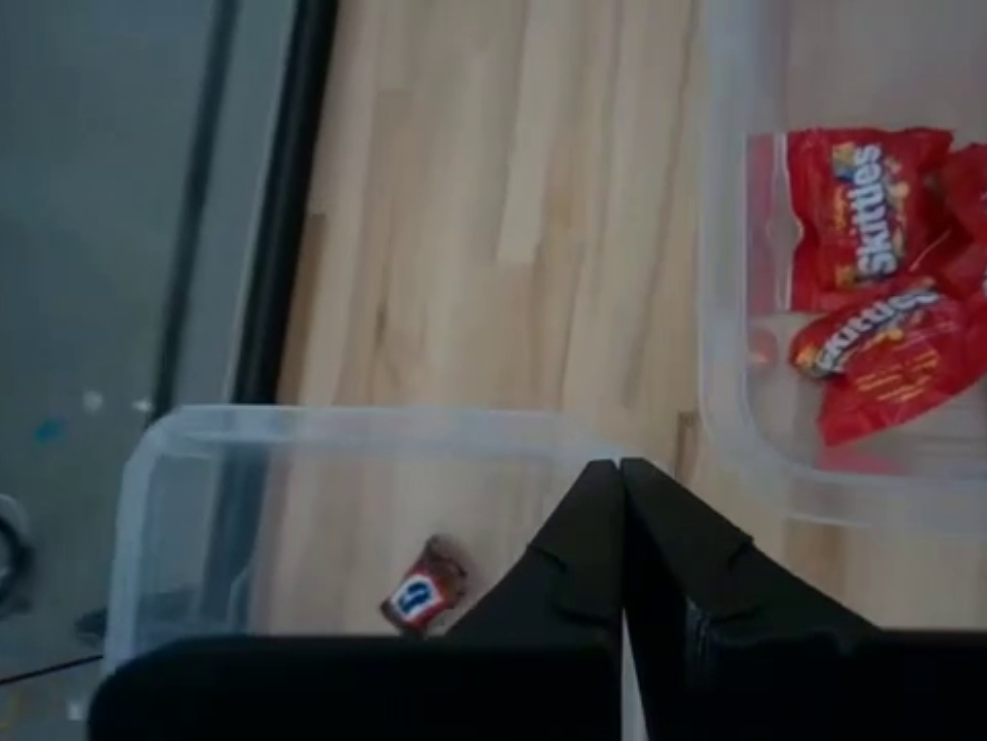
- Am I right that the red candy packet at pixel (868, 213) is wider than 3 inches?
- no
- distance camera the red candy packet at pixel (868, 213)
- Maybe 11.3 inches.
